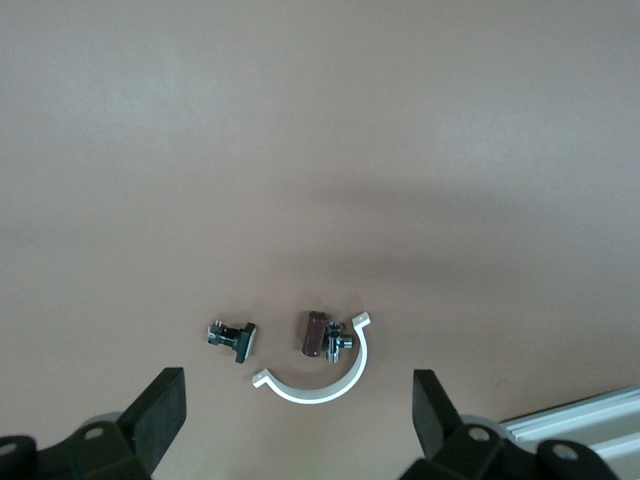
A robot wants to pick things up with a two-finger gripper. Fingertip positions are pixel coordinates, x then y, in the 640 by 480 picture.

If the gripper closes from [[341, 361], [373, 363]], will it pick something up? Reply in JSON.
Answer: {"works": true}

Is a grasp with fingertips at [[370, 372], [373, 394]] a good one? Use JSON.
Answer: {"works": false, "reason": "misses"}

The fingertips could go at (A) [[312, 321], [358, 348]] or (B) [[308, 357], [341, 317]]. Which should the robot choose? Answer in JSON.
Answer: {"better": "B", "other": "finger_hits_object"}

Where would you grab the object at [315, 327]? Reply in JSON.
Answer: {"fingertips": [[301, 325], [350, 349]]}

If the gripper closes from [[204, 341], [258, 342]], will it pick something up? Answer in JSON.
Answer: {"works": true}

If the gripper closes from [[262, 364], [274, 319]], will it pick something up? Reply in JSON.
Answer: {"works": false, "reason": "misses"}

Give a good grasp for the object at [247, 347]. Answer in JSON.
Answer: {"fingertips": [[227, 316], [250, 360]]}

